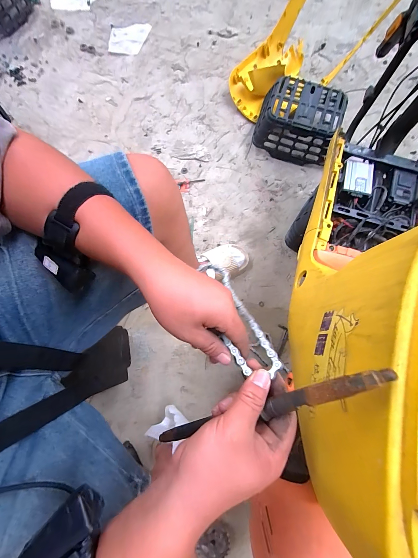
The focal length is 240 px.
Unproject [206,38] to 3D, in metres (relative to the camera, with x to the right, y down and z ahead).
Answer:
(-0.011, -1.168, 1.187)

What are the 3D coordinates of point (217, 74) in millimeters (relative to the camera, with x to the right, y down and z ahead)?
(39, -953, 1138)

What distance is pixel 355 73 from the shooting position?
3.917 ft

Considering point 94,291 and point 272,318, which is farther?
point 272,318

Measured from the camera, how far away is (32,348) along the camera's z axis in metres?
0.34

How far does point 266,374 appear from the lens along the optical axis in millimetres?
239

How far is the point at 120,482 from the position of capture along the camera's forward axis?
1.111ft

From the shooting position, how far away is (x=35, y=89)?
3.312 ft

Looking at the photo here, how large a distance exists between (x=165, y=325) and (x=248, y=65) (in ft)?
4.08

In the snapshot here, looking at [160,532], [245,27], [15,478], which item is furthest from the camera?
[245,27]

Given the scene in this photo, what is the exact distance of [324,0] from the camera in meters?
1.32

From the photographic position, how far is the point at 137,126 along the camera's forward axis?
3.308ft

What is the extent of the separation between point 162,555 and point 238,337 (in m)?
0.18

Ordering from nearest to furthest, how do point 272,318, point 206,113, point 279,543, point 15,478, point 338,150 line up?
point 15,478
point 279,543
point 338,150
point 272,318
point 206,113

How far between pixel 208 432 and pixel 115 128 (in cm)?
118.0

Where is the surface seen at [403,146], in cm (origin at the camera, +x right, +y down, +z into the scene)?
(86.0, -58.6, 107.6)

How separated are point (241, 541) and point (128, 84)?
1.65 meters

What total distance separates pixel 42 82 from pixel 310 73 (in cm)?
121.6

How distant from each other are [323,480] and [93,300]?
0.37m

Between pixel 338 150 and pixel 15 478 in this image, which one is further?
pixel 338 150

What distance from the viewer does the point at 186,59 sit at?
1128 millimetres

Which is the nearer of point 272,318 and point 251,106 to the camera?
point 272,318

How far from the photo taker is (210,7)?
1.24 metres
